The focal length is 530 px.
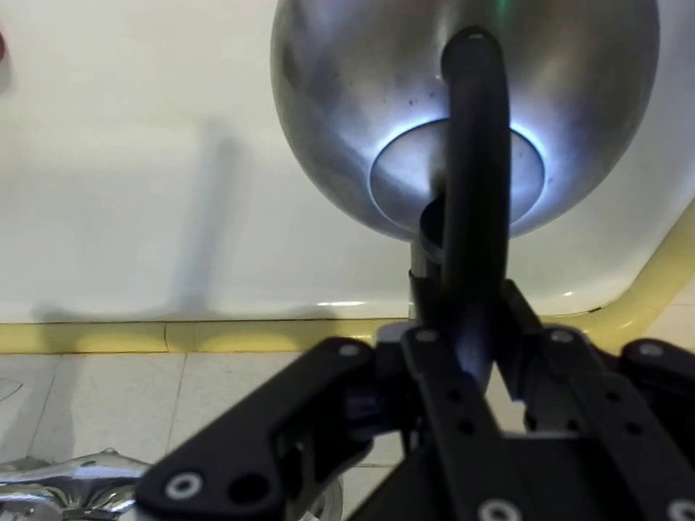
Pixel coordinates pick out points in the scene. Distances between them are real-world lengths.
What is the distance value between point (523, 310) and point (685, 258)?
0.242 meters

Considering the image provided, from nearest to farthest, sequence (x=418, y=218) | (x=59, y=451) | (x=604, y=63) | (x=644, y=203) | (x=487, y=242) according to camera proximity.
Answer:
(x=487, y=242) < (x=604, y=63) < (x=418, y=218) < (x=644, y=203) < (x=59, y=451)

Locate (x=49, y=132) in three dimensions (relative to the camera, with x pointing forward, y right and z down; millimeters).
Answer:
(465, -255, -110)

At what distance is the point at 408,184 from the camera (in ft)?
0.617

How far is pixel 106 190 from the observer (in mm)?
469

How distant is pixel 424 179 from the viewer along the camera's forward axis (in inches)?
7.32

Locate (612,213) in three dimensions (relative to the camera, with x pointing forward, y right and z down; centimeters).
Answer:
(31.8, 16.1, -2.8)

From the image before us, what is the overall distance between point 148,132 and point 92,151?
0.057m

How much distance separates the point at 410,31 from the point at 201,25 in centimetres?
27.1

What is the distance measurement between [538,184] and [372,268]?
0.791 ft

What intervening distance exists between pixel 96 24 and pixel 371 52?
30.5cm

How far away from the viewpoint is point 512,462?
7.8 centimetres

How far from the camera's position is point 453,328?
0.142m

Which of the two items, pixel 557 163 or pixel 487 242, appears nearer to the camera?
pixel 487 242

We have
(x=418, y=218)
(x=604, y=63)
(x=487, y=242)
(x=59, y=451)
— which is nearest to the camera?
(x=487, y=242)

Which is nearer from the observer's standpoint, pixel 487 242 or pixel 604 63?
pixel 487 242

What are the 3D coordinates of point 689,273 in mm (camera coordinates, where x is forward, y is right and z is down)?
(331, 217, 9)

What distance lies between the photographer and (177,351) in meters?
0.459

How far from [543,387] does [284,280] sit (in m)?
0.322

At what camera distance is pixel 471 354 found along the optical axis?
0.465 ft

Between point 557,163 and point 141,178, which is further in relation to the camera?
point 141,178

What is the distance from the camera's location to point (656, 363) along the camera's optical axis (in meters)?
0.114

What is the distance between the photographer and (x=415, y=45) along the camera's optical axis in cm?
16.4
